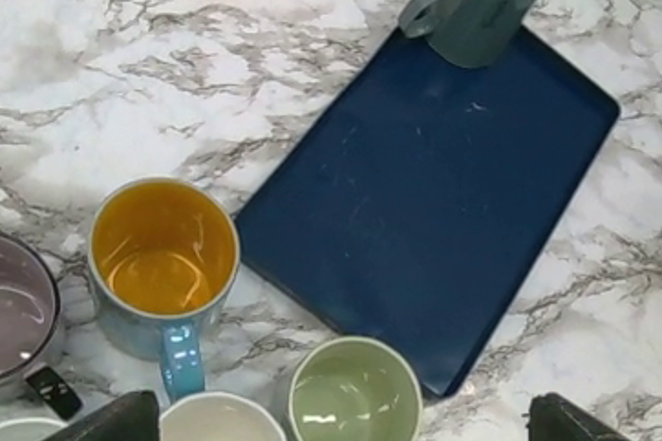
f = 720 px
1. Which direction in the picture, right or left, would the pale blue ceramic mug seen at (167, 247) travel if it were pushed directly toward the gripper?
Right
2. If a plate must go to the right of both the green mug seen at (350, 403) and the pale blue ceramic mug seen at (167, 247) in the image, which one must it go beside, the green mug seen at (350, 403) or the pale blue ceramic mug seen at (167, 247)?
The green mug
